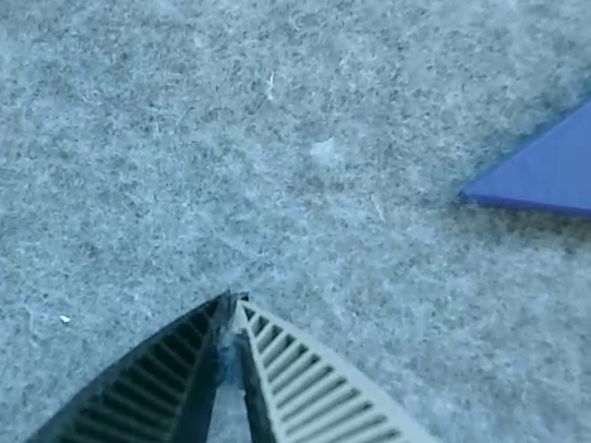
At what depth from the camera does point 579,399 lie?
13.0cm

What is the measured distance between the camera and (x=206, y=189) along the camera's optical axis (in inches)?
5.68

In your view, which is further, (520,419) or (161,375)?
(520,419)

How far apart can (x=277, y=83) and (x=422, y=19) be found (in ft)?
0.128

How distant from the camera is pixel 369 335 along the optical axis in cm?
13.7

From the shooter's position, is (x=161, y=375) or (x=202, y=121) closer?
(x=161, y=375)

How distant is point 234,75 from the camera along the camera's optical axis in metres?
0.149

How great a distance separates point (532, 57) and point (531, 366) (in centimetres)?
7.2

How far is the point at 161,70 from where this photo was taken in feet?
0.499

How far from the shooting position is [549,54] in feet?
0.463

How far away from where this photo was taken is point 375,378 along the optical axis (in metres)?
0.135

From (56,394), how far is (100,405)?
60mm

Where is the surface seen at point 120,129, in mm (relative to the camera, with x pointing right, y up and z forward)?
(-47, 25, 151)

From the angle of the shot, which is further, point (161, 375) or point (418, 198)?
point (418, 198)

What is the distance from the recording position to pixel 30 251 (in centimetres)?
14.9

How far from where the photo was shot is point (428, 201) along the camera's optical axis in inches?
5.51

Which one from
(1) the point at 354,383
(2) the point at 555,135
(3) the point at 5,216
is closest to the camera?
(1) the point at 354,383

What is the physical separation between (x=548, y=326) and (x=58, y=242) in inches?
4.81

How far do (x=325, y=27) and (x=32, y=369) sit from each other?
11.7 cm

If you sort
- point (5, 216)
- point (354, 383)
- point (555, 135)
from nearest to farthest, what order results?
point (354, 383) < point (555, 135) < point (5, 216)

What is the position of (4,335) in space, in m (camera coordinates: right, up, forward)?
(-0.077, -0.030, 0.147)

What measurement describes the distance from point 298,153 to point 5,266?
8.5cm

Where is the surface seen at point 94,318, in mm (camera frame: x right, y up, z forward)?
(-52, -25, 144)
